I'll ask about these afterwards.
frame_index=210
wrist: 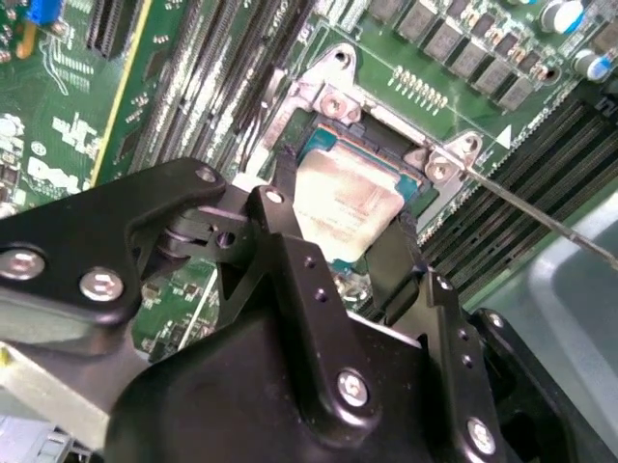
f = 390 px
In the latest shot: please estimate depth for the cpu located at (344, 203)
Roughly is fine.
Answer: About 15 cm.
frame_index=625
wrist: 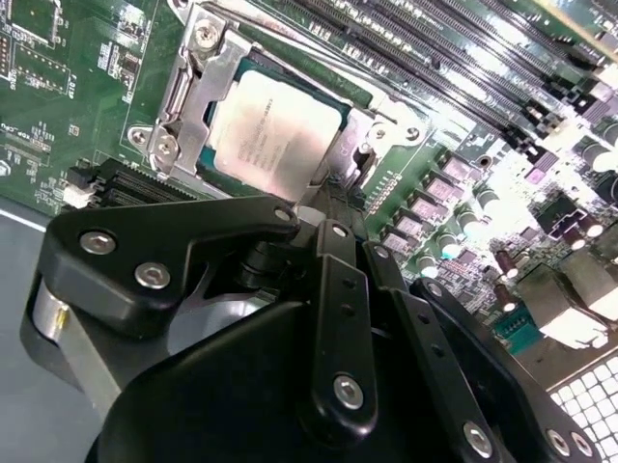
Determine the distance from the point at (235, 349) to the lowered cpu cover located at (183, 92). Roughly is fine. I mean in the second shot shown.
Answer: About 11 cm.
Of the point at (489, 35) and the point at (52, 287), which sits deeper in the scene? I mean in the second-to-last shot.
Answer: The point at (489, 35).
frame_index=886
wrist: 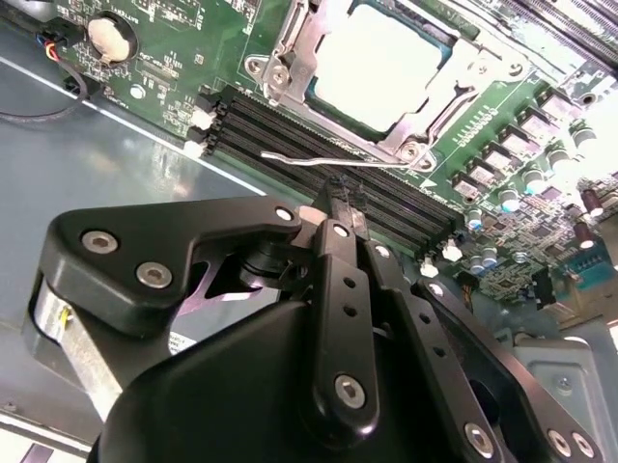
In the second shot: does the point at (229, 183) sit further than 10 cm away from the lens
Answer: Yes.
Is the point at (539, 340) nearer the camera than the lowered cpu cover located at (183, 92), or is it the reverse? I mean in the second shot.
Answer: The lowered cpu cover located at (183, 92).
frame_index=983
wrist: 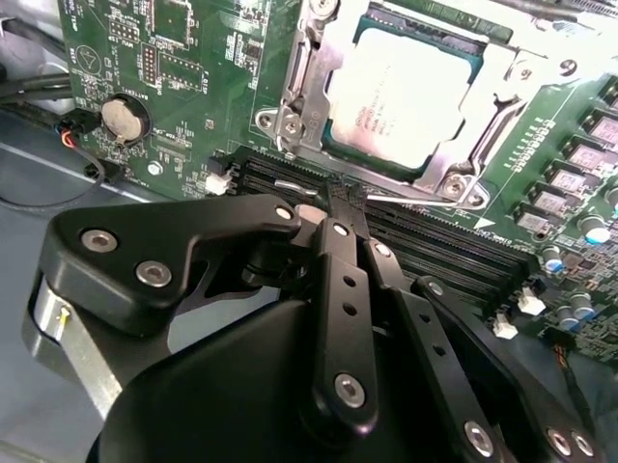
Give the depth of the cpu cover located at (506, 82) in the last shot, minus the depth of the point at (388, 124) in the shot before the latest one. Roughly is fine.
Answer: -5 cm.
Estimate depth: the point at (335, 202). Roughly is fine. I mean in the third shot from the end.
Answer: About 15 cm.
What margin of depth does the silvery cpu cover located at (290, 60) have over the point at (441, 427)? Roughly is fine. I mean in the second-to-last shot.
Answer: About 10 cm.
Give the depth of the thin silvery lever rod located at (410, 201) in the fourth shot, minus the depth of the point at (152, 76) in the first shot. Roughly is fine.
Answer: 5 cm.
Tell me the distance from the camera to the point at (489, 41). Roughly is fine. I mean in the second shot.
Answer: About 13 cm.
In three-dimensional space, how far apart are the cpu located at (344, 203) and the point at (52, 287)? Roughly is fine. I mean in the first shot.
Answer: About 10 cm.
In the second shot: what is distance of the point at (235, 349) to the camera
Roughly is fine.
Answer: About 7 cm.
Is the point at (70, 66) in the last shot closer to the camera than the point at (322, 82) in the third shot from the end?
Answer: No.
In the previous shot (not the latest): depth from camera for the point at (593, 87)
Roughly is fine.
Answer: About 15 cm.
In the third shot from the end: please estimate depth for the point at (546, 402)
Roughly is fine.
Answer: About 9 cm.
